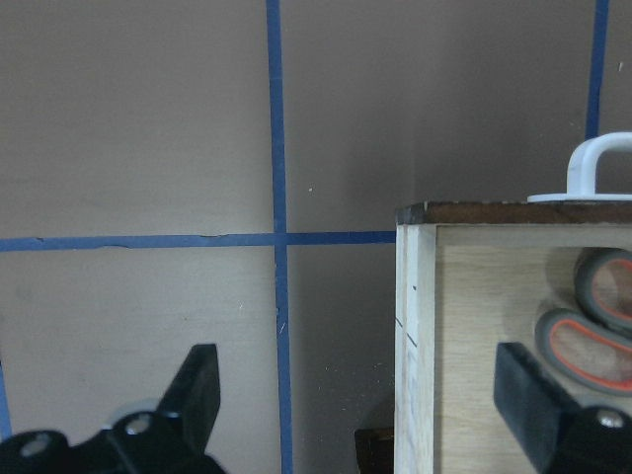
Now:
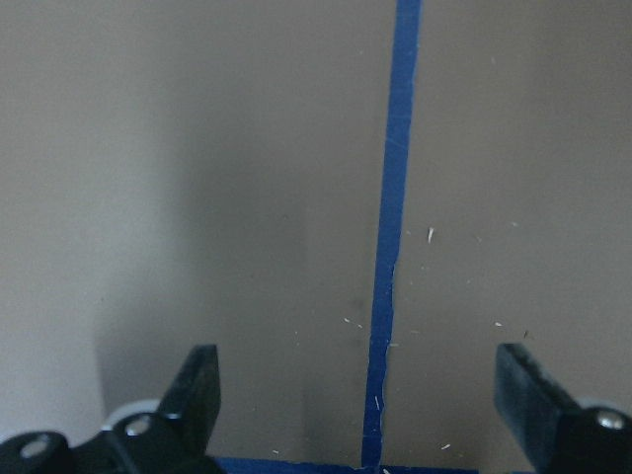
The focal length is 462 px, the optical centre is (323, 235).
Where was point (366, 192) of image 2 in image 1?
[583, 42]
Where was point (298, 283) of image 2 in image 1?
[542, 103]
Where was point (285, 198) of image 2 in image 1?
[537, 49]
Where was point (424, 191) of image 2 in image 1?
[615, 40]
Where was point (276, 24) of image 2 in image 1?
out of view
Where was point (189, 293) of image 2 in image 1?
[476, 114]
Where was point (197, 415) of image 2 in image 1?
on the gripper
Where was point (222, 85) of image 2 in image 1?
out of view
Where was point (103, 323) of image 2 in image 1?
[420, 138]
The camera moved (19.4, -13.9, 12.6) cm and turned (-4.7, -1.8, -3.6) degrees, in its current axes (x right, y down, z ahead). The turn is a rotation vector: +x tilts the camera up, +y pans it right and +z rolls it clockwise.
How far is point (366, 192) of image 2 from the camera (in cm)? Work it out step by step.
Same point in image 1: (583, 42)
Lens distortion: small
Without the rotation = (583, 42) rotated by (4.7, 1.8, 3.6) degrees = (626, 10)
Shift in x = 626 - 366 = 260 px
Pixels from centre = 626 - 323 = 303 px
Depth = (focal length * move right - pixels from centre * move ahead) / shift = (462 * 19.4 - 303 * 12.6) / 260 = (8962.8 - 3817.8) / 260 = 5145 / 260 = 19.8 cm
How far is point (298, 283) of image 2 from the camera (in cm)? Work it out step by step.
Same point in image 1: (542, 103)
Lens distortion: small
Without the rotation = (542, 103) rotated by (4.7, 1.8, 3.6) degrees = (576, 74)
Shift in x = 576 - 298 = 278 px
Pixels from centre = 576 - 323 = 253 px
Depth = (focal length * move right - pixels from centre * move ahead) / shift = (462 * 19.4 - 253 * 12.6) / 278 = (8962.8 - 3187.8) / 278 = 5775 / 278 = 20.8 cm
